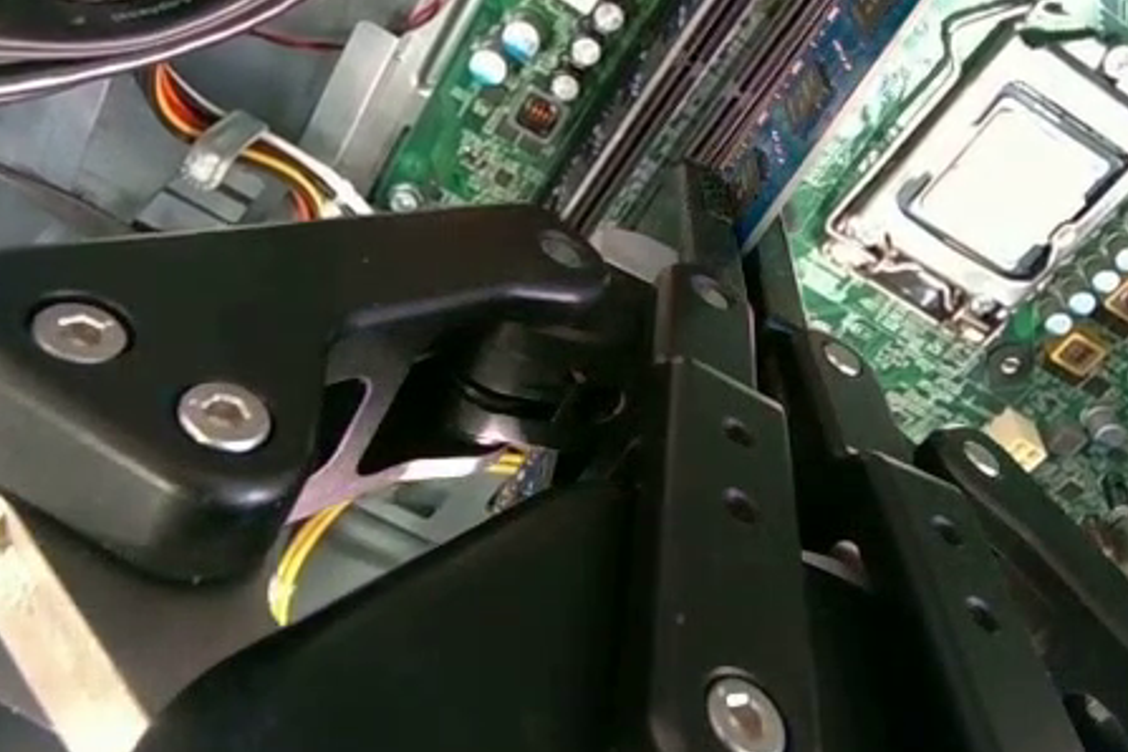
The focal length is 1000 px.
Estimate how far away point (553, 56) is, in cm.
21.3
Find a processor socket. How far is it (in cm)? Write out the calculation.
Location: (1035, 145)
Endpoints: (883, 287), (1114, 56)
Apparent span = sqrt((1114 - 883)^2 + (287 - 56)^2) = 327 px
Physical span: about 7.0 cm
Distance = focal length * physical span / apparent span = 1000 * 7.0 / 327 = 21.4 cm
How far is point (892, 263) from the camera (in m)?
0.236
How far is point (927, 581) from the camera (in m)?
0.085
